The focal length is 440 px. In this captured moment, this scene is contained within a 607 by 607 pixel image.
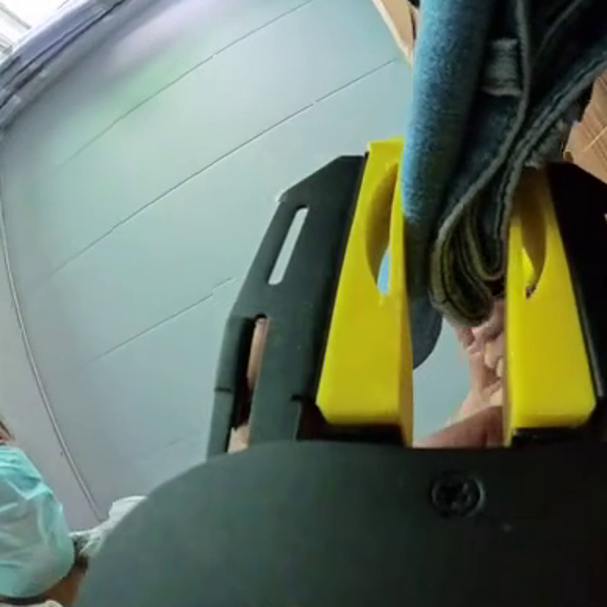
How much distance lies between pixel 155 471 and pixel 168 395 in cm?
51.3

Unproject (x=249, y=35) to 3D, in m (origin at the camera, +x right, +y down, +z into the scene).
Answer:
(-0.389, -1.413, 2.146)

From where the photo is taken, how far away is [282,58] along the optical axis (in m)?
2.100

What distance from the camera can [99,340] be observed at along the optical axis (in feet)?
8.305

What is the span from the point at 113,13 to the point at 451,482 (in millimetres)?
3049

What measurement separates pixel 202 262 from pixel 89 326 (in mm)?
858

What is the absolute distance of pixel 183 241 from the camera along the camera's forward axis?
2322 millimetres

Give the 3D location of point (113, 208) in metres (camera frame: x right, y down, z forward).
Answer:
(-1.102, -0.455, 2.442)

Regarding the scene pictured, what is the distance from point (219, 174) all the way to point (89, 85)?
1.166 m

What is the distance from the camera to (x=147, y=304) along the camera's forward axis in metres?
2.415

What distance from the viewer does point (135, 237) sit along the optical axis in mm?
2405

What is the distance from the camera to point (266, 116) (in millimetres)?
2146

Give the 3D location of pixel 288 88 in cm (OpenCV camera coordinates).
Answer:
(-12.6, -107.7, 210.3)

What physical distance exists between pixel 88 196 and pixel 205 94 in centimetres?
93.3

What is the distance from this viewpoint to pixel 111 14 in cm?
227.3

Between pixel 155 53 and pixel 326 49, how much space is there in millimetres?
1070

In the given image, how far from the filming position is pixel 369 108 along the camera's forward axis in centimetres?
199.0

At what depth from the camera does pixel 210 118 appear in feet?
7.339
